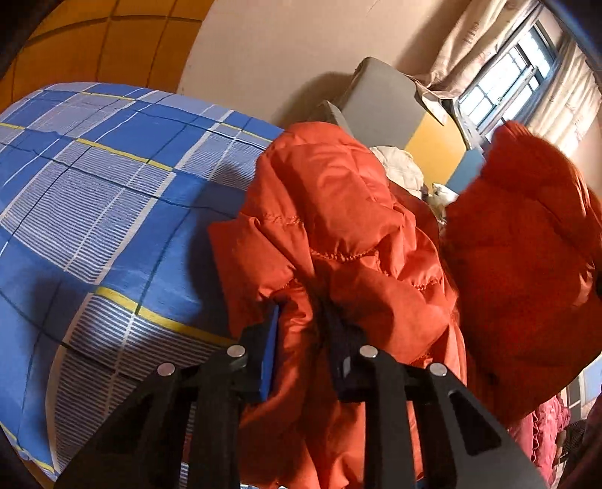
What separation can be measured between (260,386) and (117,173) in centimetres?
23.7

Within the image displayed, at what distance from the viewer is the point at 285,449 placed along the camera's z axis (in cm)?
7.1

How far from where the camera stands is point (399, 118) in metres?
0.91

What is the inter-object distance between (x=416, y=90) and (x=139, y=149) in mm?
1214

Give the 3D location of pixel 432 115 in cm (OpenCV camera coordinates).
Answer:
(67.8, -70.8, 90.1)

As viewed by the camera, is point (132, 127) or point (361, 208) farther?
point (132, 127)

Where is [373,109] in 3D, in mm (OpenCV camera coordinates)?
(338, -665, 890)

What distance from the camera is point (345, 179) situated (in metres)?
0.13

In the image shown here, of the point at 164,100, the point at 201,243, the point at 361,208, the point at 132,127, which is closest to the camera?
the point at 361,208

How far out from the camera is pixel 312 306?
10.9 centimetres

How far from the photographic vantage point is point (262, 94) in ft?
3.73

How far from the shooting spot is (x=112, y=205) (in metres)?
0.15

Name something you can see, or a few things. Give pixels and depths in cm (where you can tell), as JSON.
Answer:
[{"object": "puffy orange quilted jacket", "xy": [339, 210], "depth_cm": 12.0}, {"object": "blue checked bed", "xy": [94, 195]}, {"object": "window", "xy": [500, 86]}]

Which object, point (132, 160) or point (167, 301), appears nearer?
point (167, 301)

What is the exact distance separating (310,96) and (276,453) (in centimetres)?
146.8

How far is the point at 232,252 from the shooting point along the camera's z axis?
0.13m

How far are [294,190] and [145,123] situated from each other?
27.5 centimetres

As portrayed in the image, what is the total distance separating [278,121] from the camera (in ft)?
4.18
